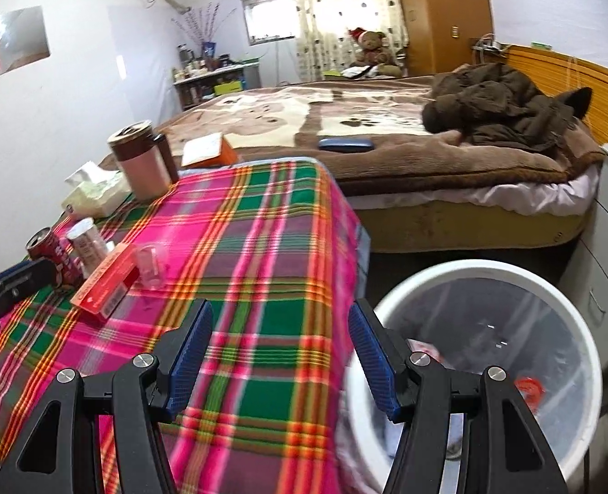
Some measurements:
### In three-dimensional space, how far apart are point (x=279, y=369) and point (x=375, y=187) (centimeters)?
46.6 centimeters

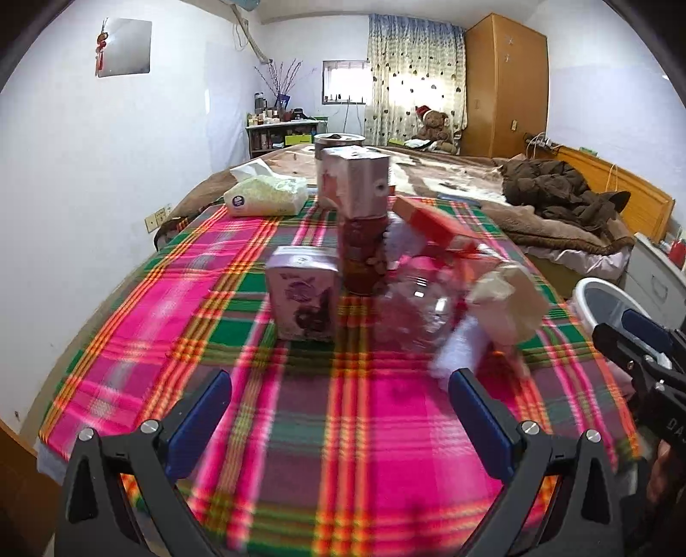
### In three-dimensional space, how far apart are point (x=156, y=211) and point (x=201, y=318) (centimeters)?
143.5 centimeters

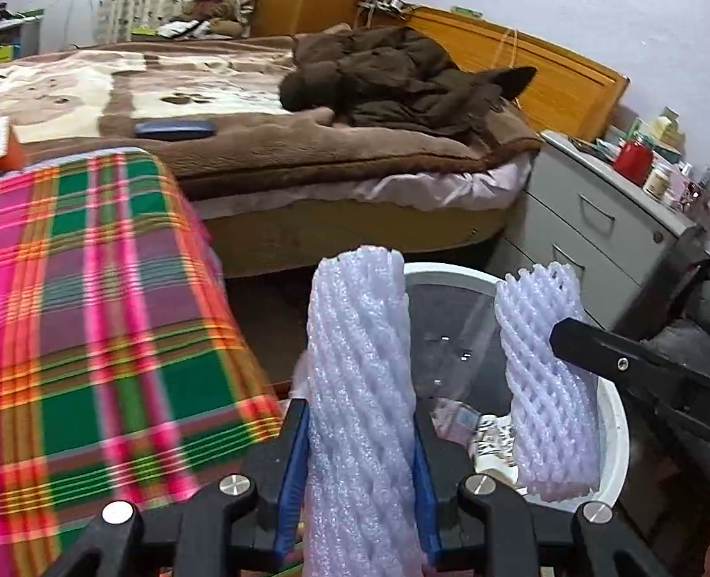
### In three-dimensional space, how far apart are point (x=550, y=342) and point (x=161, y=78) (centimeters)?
116.6 centimeters

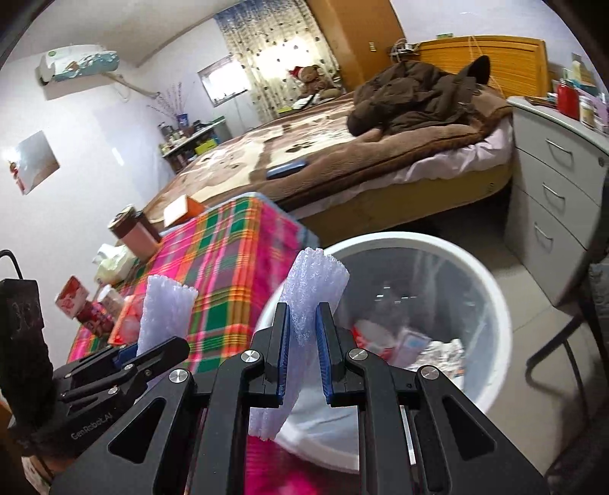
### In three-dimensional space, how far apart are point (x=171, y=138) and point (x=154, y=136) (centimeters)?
21.3 centimeters

